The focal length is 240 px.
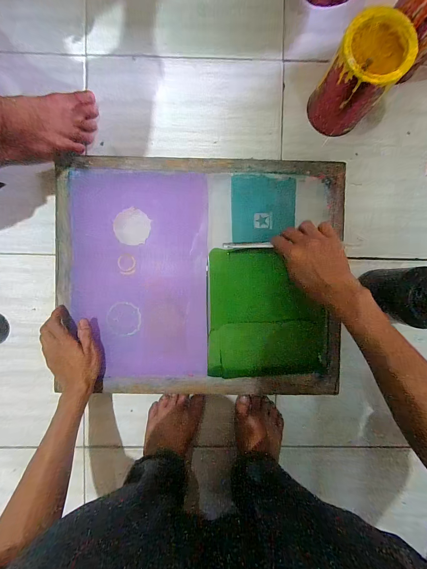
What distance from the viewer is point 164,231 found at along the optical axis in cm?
45.6

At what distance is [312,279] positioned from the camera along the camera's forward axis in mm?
334

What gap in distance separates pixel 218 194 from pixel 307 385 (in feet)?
1.347

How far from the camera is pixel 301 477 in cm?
50.3

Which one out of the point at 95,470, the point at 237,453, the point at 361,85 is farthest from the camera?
the point at 95,470

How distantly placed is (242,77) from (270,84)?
2.24 inches

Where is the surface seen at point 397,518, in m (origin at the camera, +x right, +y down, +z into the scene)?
(0.386, 0.490, 0.498)

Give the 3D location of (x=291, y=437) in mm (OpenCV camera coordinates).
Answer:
(173, 338, 525)

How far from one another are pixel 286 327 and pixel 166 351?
24.0cm

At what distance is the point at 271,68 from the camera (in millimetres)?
466

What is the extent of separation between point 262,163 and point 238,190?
6.7 cm

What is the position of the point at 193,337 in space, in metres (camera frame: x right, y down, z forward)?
(-0.038, 0.104, 0.461)

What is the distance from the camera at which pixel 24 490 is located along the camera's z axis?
319mm

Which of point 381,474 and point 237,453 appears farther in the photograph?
point 381,474

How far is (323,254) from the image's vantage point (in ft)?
1.085

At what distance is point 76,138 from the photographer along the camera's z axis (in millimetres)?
464

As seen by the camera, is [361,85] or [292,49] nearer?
[361,85]

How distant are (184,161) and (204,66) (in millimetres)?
204

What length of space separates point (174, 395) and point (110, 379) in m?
0.129

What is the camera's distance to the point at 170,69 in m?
0.471

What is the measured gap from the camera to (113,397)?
0.491 m

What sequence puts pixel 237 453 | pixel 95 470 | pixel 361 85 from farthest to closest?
pixel 95 470
pixel 237 453
pixel 361 85

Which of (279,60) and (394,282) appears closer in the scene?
(394,282)
